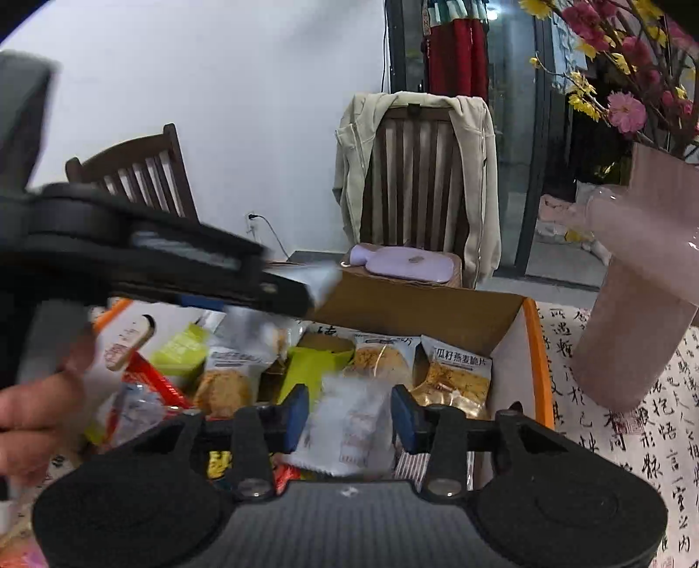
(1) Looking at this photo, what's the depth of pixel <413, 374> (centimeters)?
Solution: Roughly 23.4 cm.
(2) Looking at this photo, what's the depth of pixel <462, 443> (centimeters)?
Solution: 7.3 cm, roughly.
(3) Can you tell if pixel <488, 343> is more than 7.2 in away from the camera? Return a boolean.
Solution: True
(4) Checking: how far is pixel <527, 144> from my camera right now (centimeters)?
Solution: The depth is 135.3 cm.
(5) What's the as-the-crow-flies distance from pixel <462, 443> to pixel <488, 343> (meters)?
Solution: I'd say 0.190 m.
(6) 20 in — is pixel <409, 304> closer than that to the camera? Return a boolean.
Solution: True
